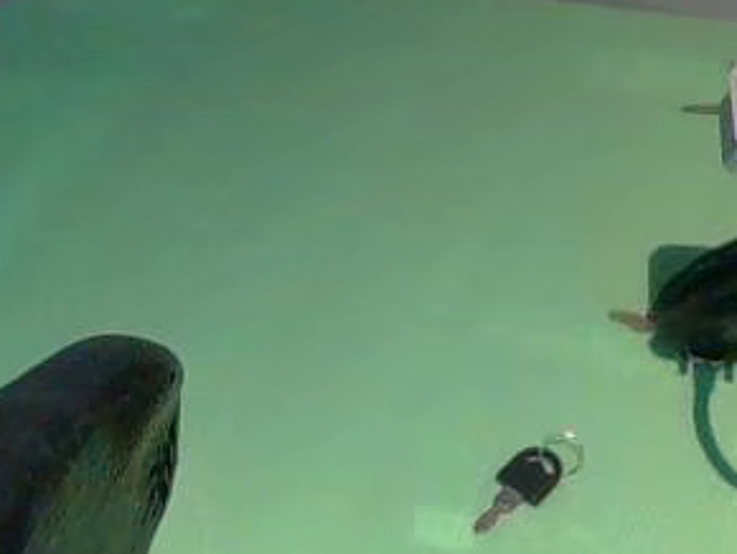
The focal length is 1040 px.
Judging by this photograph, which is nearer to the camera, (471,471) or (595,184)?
(471,471)

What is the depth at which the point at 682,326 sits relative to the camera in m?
0.407

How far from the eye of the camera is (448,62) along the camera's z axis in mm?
585

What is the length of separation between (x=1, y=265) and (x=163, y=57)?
0.580ft

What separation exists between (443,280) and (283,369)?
0.083m

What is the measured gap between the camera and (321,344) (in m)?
0.447

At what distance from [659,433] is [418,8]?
33.1 cm

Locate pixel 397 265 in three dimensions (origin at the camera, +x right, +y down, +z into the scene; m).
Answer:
(0.014, -0.004, 0.475)

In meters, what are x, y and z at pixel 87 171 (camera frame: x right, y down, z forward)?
(-0.147, -0.054, 0.552)

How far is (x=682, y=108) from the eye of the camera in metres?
0.532

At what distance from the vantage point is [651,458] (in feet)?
1.269

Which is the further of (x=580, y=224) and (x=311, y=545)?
(x=580, y=224)

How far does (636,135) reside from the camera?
0.521 m

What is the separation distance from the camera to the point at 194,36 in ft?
2.076

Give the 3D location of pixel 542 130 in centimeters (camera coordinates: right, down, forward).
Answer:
(9.1, -7.4, 53.2)

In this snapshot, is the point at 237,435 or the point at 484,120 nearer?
the point at 237,435

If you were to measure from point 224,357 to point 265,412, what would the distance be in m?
0.038

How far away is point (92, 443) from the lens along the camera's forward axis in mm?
77

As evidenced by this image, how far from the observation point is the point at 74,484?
0.073m

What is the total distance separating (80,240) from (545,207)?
227 millimetres
